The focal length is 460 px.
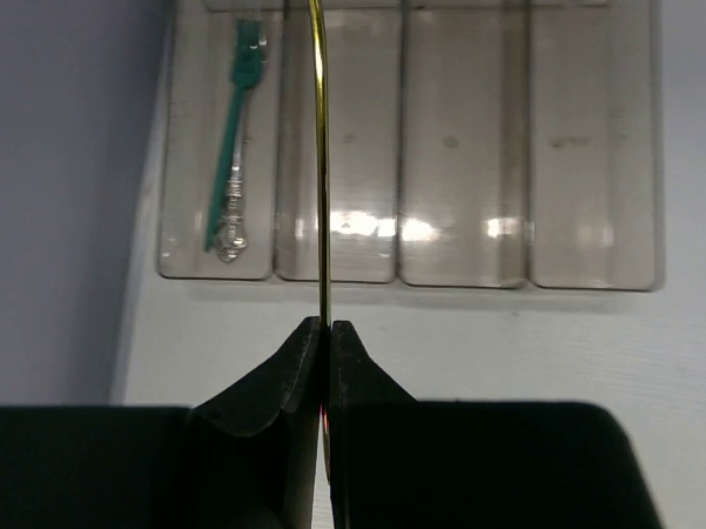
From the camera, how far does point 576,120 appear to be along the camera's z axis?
1.131ft

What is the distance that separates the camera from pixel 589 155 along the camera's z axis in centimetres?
34.1

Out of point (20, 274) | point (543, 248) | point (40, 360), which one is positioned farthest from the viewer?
point (543, 248)

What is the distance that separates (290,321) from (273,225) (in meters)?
0.075

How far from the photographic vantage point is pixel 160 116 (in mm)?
372

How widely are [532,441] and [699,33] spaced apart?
1.440ft

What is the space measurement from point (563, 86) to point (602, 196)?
88 mm

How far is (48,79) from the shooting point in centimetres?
28.0

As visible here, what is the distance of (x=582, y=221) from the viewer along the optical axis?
0.336 meters

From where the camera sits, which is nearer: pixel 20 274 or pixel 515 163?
pixel 20 274

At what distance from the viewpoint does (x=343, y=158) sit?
35.5 cm

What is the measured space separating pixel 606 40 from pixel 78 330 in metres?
0.450

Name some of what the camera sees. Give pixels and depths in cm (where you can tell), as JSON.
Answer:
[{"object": "teal fork", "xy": [228, 140], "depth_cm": 35.9}, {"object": "slim gold utensil", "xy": [320, 152]}, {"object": "containers", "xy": [456, 252], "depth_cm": 34.1}]

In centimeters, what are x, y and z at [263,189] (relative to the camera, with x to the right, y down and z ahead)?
(-6.9, -5.8, 35.6)

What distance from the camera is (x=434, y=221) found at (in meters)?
0.344

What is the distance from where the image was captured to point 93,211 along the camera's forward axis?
1.089ft

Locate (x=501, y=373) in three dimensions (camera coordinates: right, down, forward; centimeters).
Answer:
(10.7, 7.9, 33.1)

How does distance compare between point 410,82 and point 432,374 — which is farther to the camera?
point 410,82
